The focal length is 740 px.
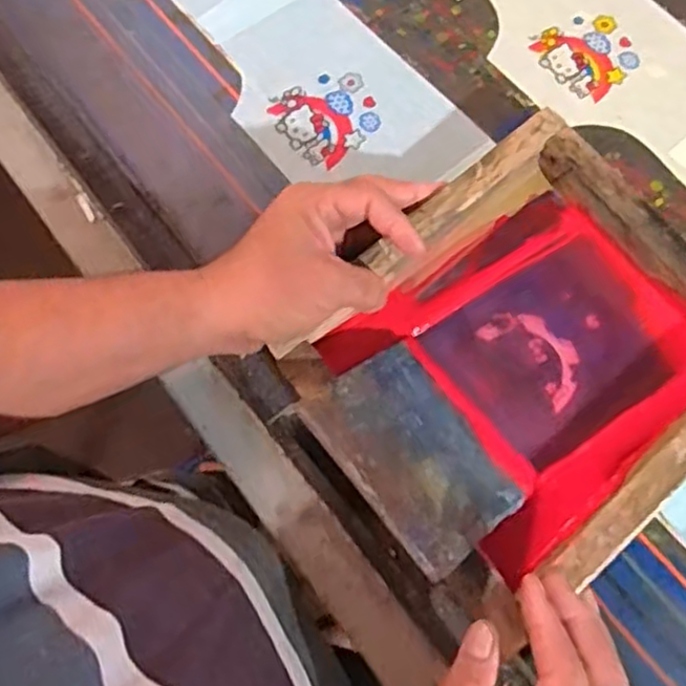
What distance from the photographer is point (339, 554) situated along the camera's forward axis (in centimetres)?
49.9

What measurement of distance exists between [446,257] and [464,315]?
0.04 m

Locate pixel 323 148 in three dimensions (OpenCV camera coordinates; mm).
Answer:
(-15, -151, 562)

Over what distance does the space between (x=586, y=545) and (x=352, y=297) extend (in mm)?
195

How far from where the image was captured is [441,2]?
23.23 inches

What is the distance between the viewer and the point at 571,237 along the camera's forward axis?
0.51m

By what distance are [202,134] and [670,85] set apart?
376 millimetres

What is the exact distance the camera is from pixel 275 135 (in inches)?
22.54

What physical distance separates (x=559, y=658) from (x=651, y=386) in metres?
0.20

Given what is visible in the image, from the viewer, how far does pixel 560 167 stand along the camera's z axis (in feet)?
1.62

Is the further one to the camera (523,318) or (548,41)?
(548,41)

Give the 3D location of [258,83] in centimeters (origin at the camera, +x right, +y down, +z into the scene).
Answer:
(-6.8, -21.0, 58.4)

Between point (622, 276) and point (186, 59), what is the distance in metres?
0.39

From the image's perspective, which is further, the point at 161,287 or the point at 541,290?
the point at 541,290

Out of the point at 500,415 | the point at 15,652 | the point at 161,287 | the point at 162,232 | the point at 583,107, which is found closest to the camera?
the point at 15,652

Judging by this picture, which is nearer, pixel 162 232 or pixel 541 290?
pixel 541 290

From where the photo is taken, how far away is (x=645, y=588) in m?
0.46

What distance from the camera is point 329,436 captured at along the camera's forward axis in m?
0.43

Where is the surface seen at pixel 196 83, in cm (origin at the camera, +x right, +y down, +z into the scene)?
(-11.8, -21.2, 59.5)

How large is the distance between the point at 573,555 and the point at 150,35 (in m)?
0.52

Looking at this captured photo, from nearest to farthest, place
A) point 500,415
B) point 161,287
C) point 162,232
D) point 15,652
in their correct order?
1. point 15,652
2. point 161,287
3. point 500,415
4. point 162,232

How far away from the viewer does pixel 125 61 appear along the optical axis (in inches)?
24.44

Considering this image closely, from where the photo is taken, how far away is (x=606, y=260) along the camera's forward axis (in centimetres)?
50.1
